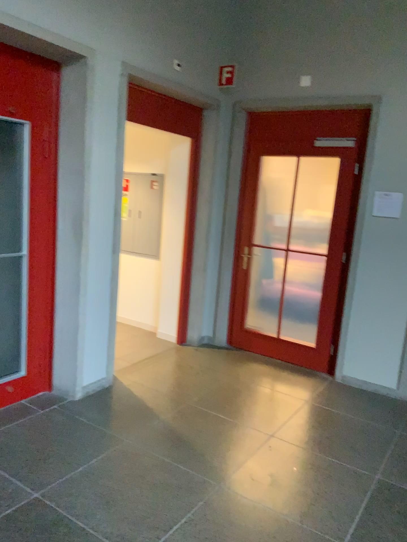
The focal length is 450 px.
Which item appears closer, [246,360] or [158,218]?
[246,360]

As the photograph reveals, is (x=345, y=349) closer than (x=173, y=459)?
No

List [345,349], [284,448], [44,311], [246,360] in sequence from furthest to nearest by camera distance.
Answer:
[246,360] → [345,349] → [44,311] → [284,448]

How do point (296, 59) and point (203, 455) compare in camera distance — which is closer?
point (203, 455)

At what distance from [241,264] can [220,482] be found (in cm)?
246

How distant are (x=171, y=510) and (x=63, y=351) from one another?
148 centimetres

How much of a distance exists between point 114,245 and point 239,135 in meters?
1.80

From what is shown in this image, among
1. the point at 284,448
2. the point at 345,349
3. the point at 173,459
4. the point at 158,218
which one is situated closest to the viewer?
the point at 173,459

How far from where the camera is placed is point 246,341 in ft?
15.2

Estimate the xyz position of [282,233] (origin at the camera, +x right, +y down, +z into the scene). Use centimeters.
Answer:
(76, -31, 434)

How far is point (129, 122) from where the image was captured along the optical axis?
3676 millimetres

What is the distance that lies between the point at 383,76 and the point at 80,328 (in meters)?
3.11

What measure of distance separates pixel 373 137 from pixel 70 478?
10.9ft

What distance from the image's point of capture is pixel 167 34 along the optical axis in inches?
146

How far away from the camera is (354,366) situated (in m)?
4.00

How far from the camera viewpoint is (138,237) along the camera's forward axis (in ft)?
16.2

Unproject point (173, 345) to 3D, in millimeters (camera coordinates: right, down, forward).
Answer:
(-297, 824, 4645)

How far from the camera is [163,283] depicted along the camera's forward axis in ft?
15.4

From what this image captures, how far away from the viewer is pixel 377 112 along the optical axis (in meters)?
3.69

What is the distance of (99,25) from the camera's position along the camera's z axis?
10.1 ft

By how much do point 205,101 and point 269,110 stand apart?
1.99 ft

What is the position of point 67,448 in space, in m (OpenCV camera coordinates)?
(-0.80, 1.10, 2.69)

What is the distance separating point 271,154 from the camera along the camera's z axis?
4301 millimetres
